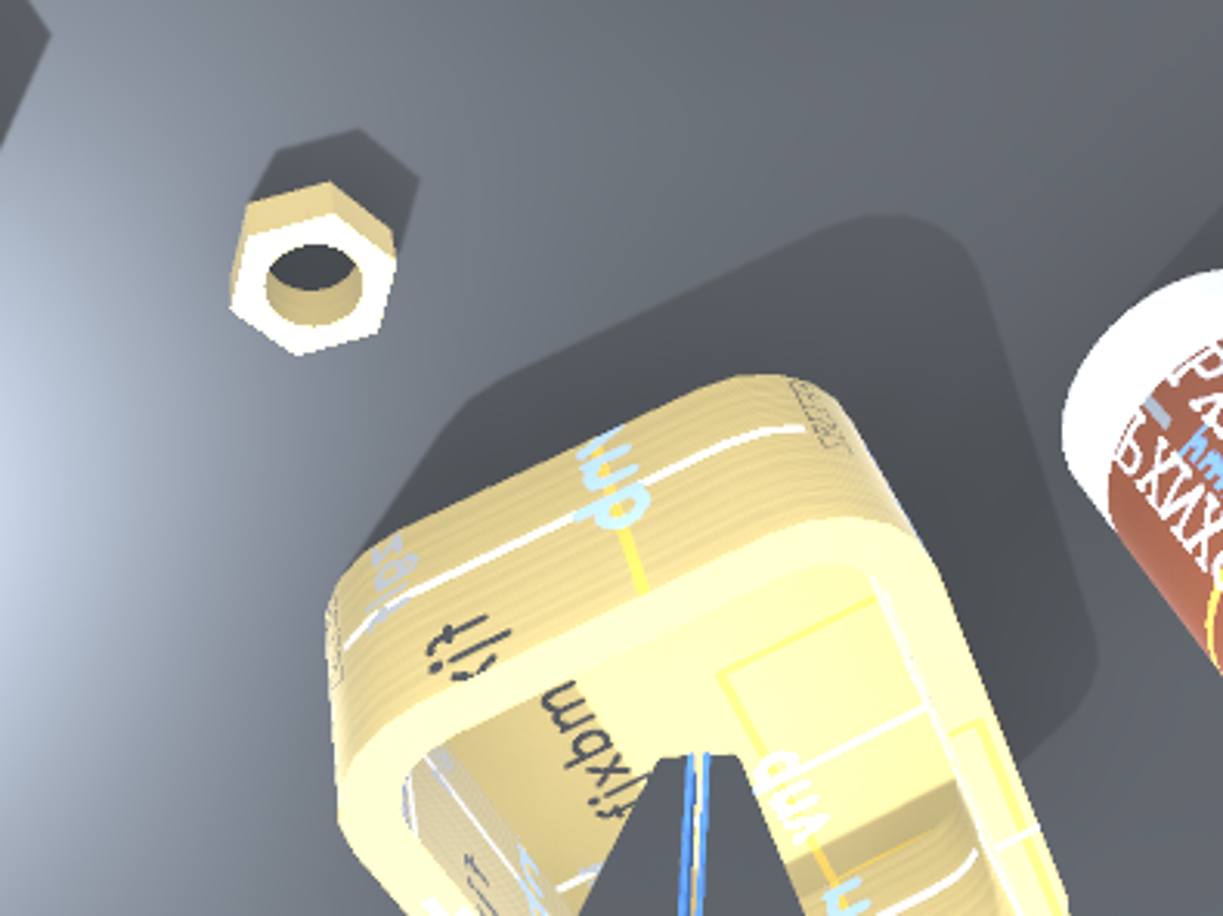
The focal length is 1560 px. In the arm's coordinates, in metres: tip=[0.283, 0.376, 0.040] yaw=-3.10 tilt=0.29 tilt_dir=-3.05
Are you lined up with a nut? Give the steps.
Nut: at (311, 307)
Where the gripper would land: (560, 346)
Error right in the image ≈ -0.028 m
Error up in the image ≈ 0.014 m
Image right, in the arm's axes = (cos(yaw), sin(yaw)) = (cos(-3.10), sin(-3.10)) = (-0.999, -0.042)
Image up, in the arm's axes = (-sin(yaw), cos(yaw)) = (0.042, -0.999)
Move = error right * image right + error up * image up = -0.028 * (-0.999, -0.042) + 0.014 * (0.042, -0.999) = (0.029, -0.013) m
Goal = tip + move = (0.283, 0.376) + (0.029, -0.013) = (0.312, 0.363) m
Distance to move = sqrt(0.029^2 + (-0.013)^2) = 0.032 m
Lined up (within 0.02 m)? 0.032 >= 0.02, so no
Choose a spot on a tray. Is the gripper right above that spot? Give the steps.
Tray: at (713, 685)
Where the gripper would land: (560, 346)
Error right in the image ≈ 0.015 m
Error up in the image ≈ -0.062 m
Image right, in the arm's axes = (cos(yaw), sin(yaw)) = (cos(-3.10), sin(-3.10)) = (-0.999, -0.042)
Image up, in the arm's axes = (-sin(yaw), cos(yaw)) = (0.042, -0.999)
Move = error right * image right + error up * image up = 0.015 * (-0.999, -0.042) + (-0.062) * (0.042, -0.999) = (-0.018, 0.061) m
Goal = tip + move = (0.283, 0.376) + (-0.018, 0.061) = (0.265, 0.437) m
Distance to move = sqrt((-0.018)^2 + 0.061^2) = 0.064 m
Lined up (within 0.02 m)? 0.064 >= 0.02, so no
